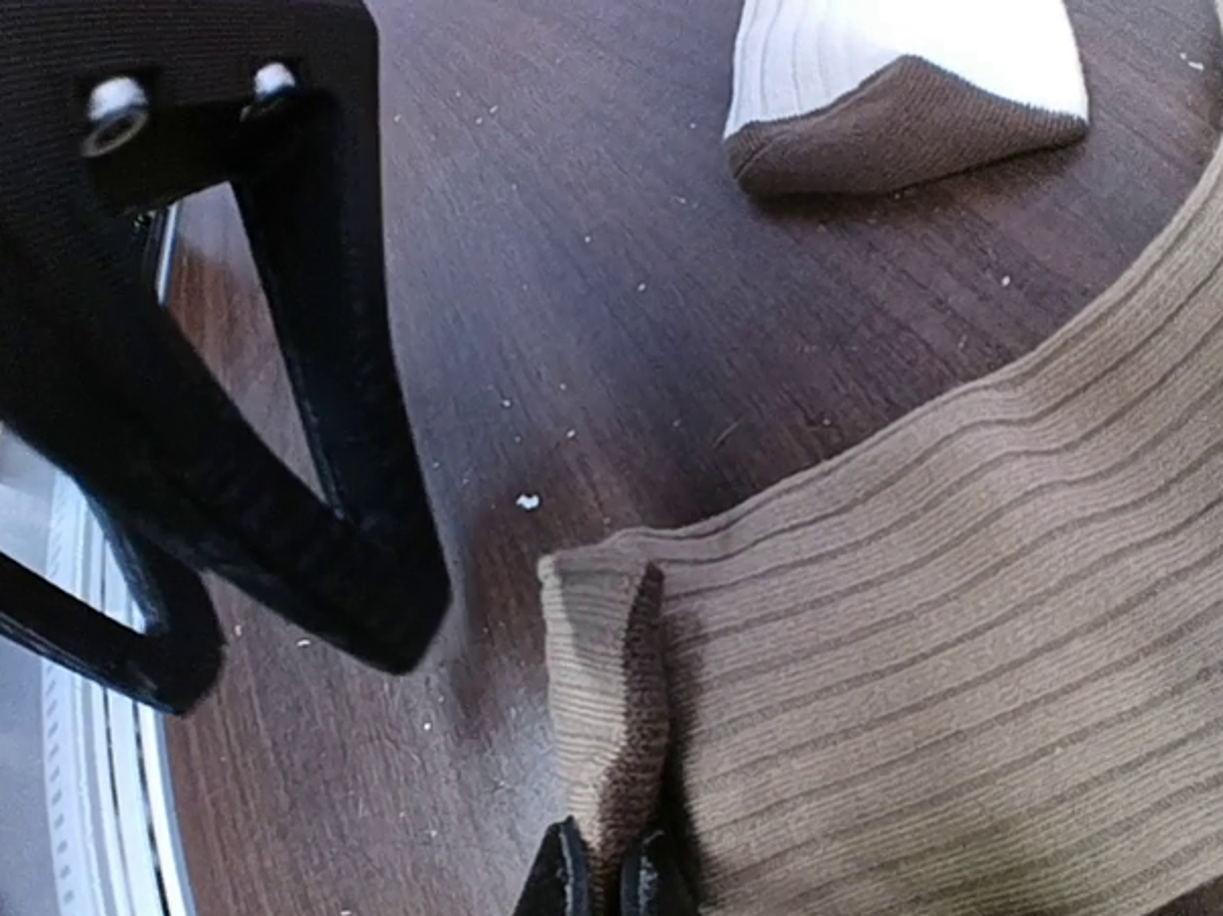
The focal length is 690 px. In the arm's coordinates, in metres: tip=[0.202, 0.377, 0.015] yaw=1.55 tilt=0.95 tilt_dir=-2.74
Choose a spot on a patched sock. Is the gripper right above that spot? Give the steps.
Patched sock: pixel (860, 96)
Spot straight below the gripper: (630, 847)
Gap right in the image: about 0.061 m
Gap up in the image: about 0.118 m
Image right, in the arm's axes = (cos(yaw), sin(yaw)) = (cos(1.55), sin(1.55)) = (0.021, 1.000)
Image up, in the arm's axes = (-sin(yaw), cos(yaw)) = (-1.000, 0.021)
Move = gap right * image right + gap up * image up = 0.061 * (0.021, 1.000) + 0.118 * (-1.000, 0.021) = (-0.117, 0.063) m
Goal = tip + move = (0.202, 0.377) + (-0.117, 0.063) = (0.085, 0.440) m
Distance to move = sqrt((-0.117)^2 + 0.063^2) = 0.133 m
Lined up (within 0.02 m)? 0.133 >= 0.02, so no
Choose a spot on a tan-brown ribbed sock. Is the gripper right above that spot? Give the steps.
Tan-brown ribbed sock: pixel (945, 659)
Spot straight below the gripper: (630, 847)
Gap right in the image: about 0.051 m
Gap up in the image: about 0.023 m
Image right, in the arm's axes = (cos(yaw), sin(yaw)) = (cos(1.55), sin(1.55)) = (0.021, 1.000)
Image up, in the arm's axes = (-sin(yaw), cos(yaw)) = (-1.000, 0.021)
Move = gap right * image right + gap up * image up = 0.051 * (0.021, 1.000) + 0.023 * (-1.000, 0.021) = (-0.022, 0.051) m
Goal = tip + move = (0.202, 0.377) + (-0.022, 0.051) = (0.180, 0.428) m
Distance to move = sqrt((-0.022)^2 + 0.051^2) = 0.056 m
Lined up (within 0.02 m)? 0.056 >= 0.02, so no
